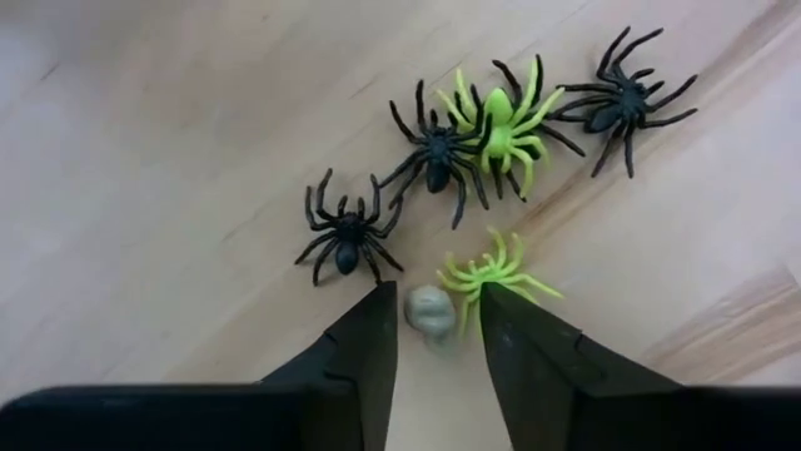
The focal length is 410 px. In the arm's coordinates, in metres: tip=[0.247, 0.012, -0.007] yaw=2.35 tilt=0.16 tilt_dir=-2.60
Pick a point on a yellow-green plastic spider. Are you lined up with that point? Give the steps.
Yellow-green plastic spider: pixel (496, 271)
Spot straight below the gripper: (441, 299)
Offset right in the image ≈ 0.015 m
Offset up in the image ≈ 0.006 m
Image right, in the arm's axes = (cos(yaw), sin(yaw)) = (cos(2.35), sin(2.35)) = (-0.703, 0.711)
Image up, in the arm's axes = (-sin(yaw), cos(yaw)) = (-0.711, -0.703)
Move = offset right × image right + offset up × image up = 0.015 × (-0.703, 0.711) + 0.006 × (-0.711, -0.703) = (-0.015, 0.006) m
Target = tip + move = (0.247, 0.012) + (-0.015, 0.006) = (0.232, 0.018) m
Length of the move = √((-0.015)² + 0.006²) = 0.016 m
Lined up (within 0.02 m)? 0.016 < 0.02, so yes
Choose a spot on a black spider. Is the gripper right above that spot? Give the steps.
Black spider: pixel (354, 236)
Spot straight below the gripper: (441, 299)
Offset right in the image ≈ -0.023 m
Offset up in the image ≈ 0.017 m
Image right, in the arm's axes = (cos(yaw), sin(yaw)) = (cos(2.35), sin(2.35)) = (-0.703, 0.711)
Image up, in the arm's axes = (-sin(yaw), cos(yaw)) = (-0.711, -0.703)
Move = offset right × image right + offset up × image up = -0.023 × (-0.703, 0.711) + 0.017 × (-0.711, -0.703) = (0.004, -0.028) m
Target = tip + move = (0.247, 0.012) + (0.004, -0.028) = (0.251, -0.016) m
Length of the move = √(0.004² + (-0.028)²) = 0.028 m
Lined up (within 0.02 m)? 0.028 ≥ 0.02, so no
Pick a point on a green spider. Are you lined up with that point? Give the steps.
Green spider: pixel (513, 143)
Spot straight below the gripper: (441, 299)
Offset right in the image ≈ 0.016 m
Offset up in the image ≈ 0.040 m
Image right, in the arm's axes = (cos(yaw), sin(yaw)) = (cos(2.35), sin(2.35)) = (-0.703, 0.711)
Image up, in the arm's axes = (-sin(yaw), cos(yaw)) = (-0.711, -0.703)
Move = offset right × image right + offset up × image up = 0.016 × (-0.703, 0.711) + 0.040 × (-0.711, -0.703) = (-0.040, -0.017) m
Target = tip + move = (0.247, 0.012) + (-0.040, -0.017) = (0.207, -0.005) m
Length of the move = √((-0.040)² + (-0.017)²) = 0.043 m
Lined up (within 0.02 m)? 0.043 ≥ 0.02, so no
